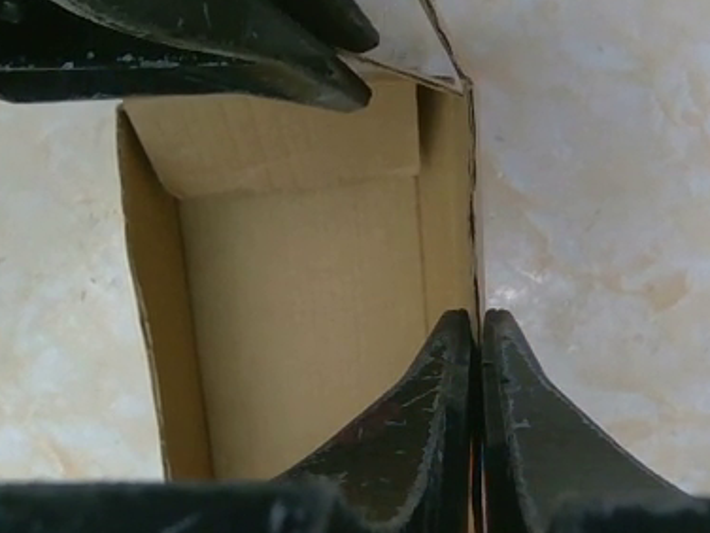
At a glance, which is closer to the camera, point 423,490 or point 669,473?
point 423,490

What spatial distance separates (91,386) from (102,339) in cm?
1.9

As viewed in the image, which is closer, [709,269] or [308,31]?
[308,31]

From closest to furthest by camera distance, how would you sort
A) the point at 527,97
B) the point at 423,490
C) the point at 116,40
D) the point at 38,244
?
the point at 423,490 < the point at 116,40 < the point at 527,97 < the point at 38,244

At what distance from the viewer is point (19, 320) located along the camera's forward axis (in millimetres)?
327

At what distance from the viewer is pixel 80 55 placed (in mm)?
161

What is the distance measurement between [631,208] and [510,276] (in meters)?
0.054

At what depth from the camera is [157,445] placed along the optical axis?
1.099ft

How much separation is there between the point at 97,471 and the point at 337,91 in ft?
0.709

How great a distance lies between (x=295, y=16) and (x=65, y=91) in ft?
0.155

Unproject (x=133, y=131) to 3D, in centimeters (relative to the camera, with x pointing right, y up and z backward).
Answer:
(-6.8, 4.3, -26.8)

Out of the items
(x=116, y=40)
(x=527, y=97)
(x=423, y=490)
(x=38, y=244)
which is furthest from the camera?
(x=38, y=244)

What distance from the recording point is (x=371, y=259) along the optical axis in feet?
1.020

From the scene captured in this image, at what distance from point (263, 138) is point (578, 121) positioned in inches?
4.64

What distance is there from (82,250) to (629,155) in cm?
20.7

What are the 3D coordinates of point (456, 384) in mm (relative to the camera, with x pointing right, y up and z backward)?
(13, -15, -105)

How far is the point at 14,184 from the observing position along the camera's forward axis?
0.315m

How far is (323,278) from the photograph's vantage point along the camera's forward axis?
1.026 feet

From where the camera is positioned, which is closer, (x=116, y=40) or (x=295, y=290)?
(x=116, y=40)

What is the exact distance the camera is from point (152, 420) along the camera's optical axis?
33.4 centimetres

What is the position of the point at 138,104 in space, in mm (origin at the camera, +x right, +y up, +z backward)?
(-63, 49, -257)

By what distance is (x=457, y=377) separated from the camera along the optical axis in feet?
0.353

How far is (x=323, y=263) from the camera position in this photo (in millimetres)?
311
